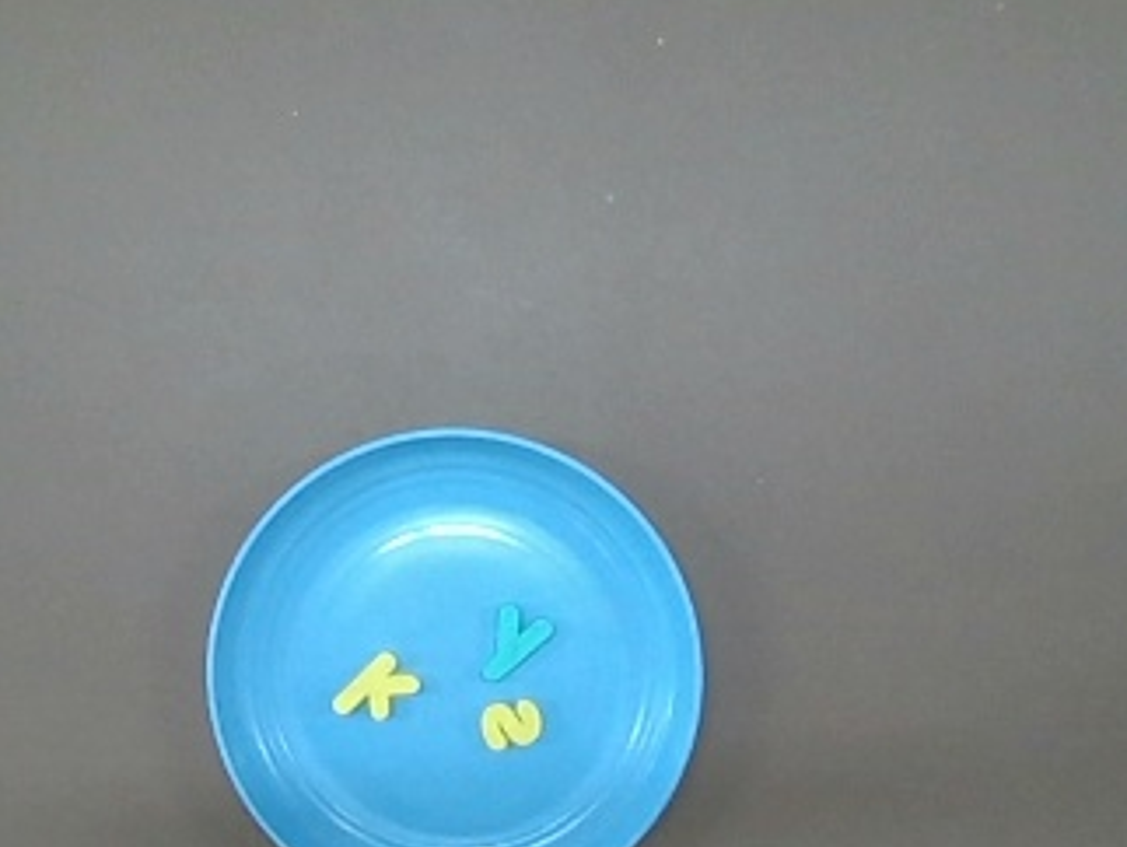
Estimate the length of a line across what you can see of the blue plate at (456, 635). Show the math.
Real span ≈ 19.7 cm
Edge pixels: (283, 846), (629, 500)
Span in pixels = √((629 - 283)² + (846 - 500)²) = 489 px
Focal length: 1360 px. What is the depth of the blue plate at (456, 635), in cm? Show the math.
Distance = focal length × real span / span in pixels = 1360 × 19.7 / 489 = 54.8 cm
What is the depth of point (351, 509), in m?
0.55
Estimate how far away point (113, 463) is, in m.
0.56
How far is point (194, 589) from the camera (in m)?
0.57
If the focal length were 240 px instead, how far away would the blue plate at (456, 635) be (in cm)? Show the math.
Distance = focal length × real span / span in pixels = 240 × 19.7 / 489 = 9.7 cm
